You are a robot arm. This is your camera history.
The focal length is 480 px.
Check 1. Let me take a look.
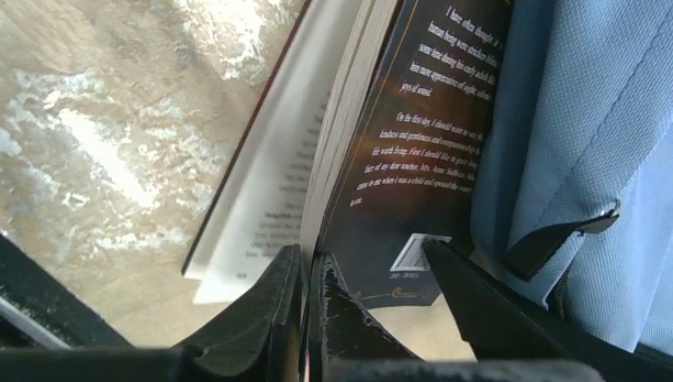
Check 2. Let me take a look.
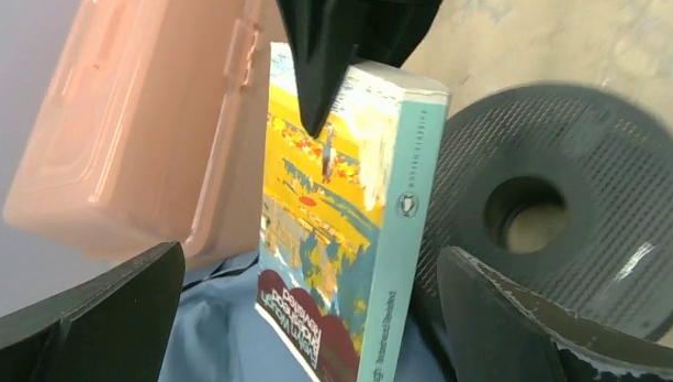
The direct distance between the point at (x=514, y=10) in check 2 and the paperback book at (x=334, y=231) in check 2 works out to 33.7 cm.
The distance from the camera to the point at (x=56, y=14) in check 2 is 59.0 cm.
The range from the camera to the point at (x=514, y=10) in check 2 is 45.9 cm.
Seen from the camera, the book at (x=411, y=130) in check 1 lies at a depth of 16.8 cm.
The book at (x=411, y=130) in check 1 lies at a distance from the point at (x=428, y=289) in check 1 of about 11.7 cm.
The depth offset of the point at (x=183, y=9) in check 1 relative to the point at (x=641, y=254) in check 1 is -7.0 cm.
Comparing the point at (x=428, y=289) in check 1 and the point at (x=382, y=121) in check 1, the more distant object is the point at (x=428, y=289) in check 1.
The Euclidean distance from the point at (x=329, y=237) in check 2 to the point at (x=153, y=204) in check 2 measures 21.9 cm.
